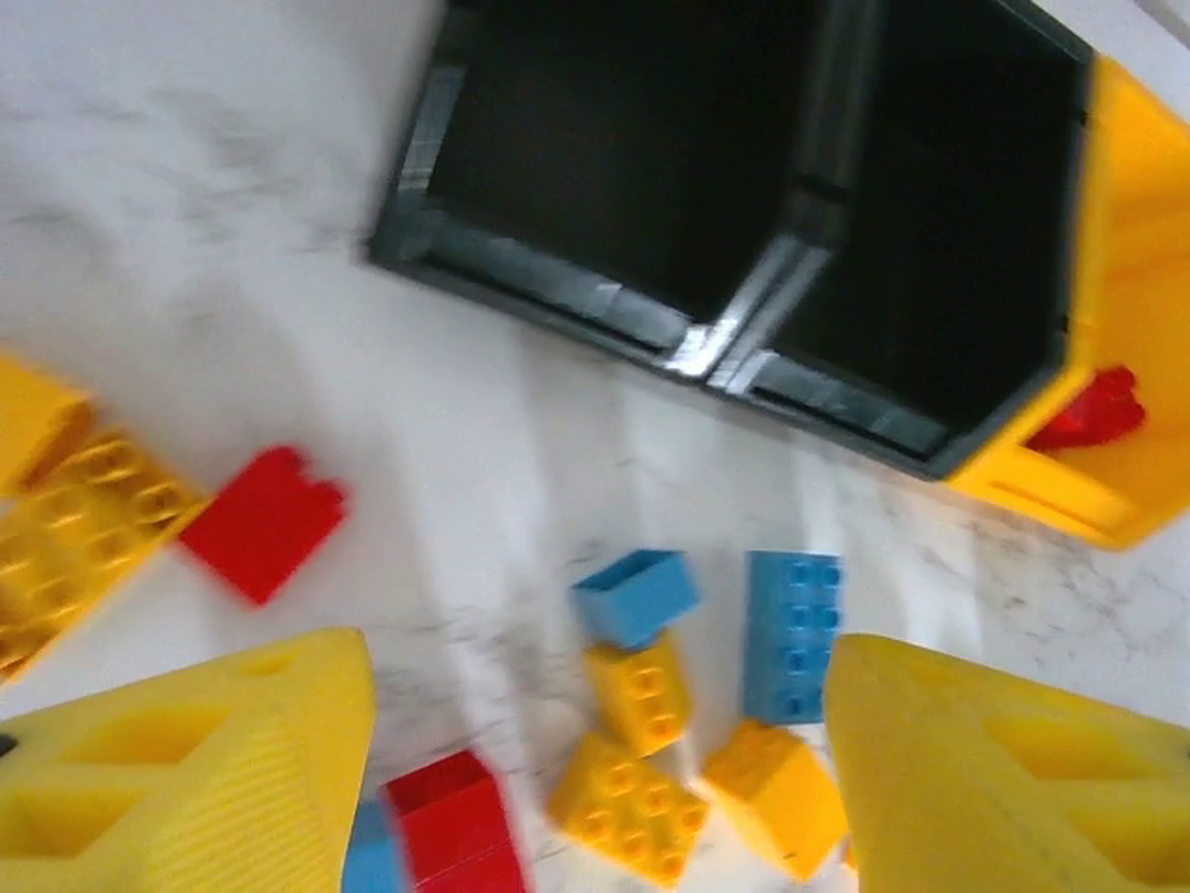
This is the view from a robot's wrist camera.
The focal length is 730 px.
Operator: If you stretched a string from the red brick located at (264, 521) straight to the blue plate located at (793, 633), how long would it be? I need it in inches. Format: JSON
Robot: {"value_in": 7.4}
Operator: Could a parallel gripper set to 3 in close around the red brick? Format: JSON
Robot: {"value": true}
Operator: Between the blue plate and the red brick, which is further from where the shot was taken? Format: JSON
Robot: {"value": "blue plate"}
